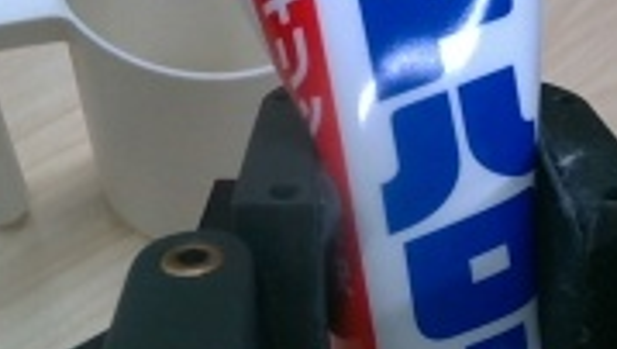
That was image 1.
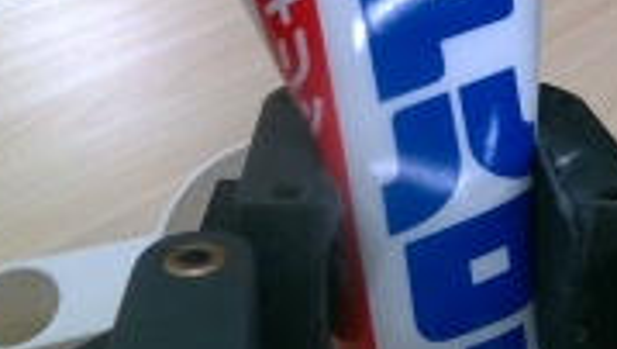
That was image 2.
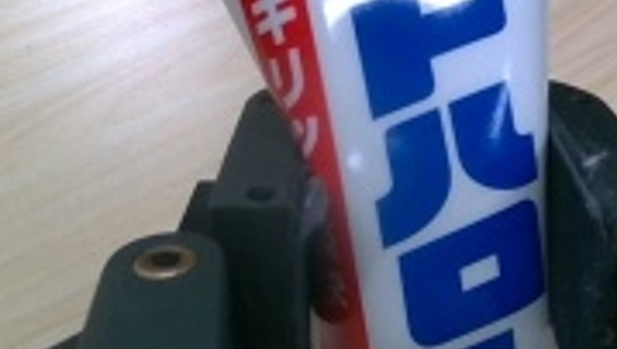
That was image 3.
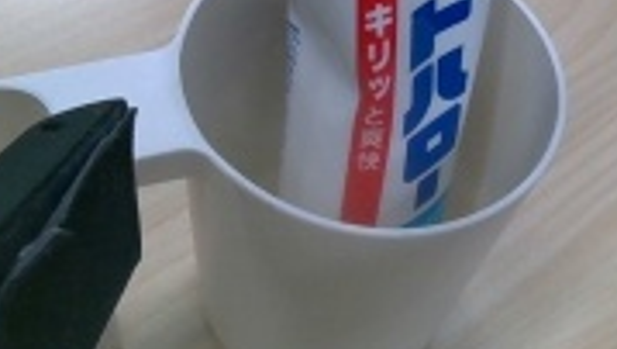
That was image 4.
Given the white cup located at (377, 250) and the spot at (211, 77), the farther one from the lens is the spot at (211, 77).
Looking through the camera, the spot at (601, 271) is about 23 centimeters away.
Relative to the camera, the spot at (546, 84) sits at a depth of 15 centimeters.
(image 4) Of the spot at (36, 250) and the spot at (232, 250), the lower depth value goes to the spot at (36, 250).
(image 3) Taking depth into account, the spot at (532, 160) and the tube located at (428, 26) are 2 centimeters apart.
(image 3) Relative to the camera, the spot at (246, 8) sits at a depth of 8 centimeters.
